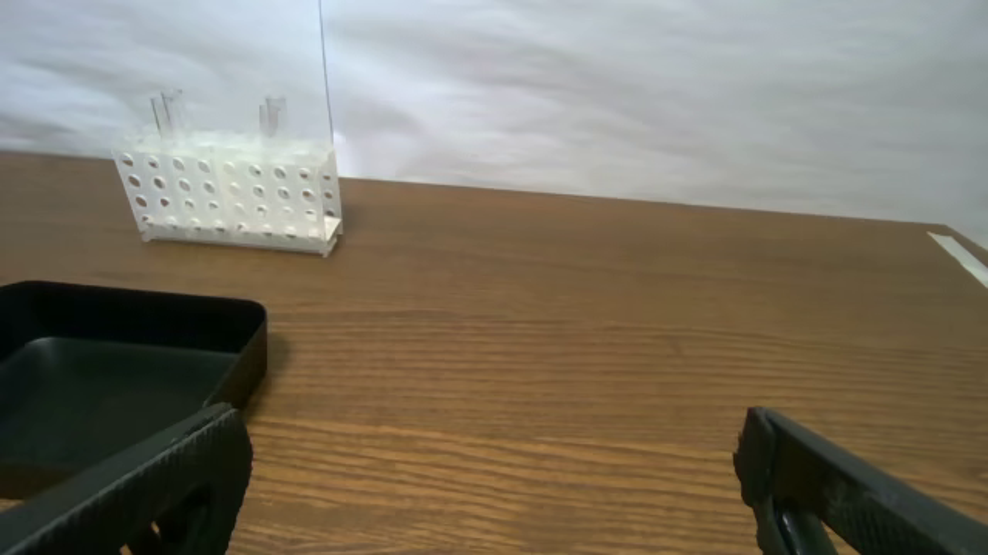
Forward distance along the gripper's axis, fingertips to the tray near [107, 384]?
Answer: approx. 0.173 metres
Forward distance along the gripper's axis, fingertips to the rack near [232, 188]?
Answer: approx. 0.349 metres
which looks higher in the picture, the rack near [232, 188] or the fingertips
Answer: the rack near [232, 188]
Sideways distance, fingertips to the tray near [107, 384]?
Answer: 0.249 metres left
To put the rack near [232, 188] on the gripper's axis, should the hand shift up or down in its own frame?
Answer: down
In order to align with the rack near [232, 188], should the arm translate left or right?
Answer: left
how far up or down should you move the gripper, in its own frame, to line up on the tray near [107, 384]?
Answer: 0.135 metres down
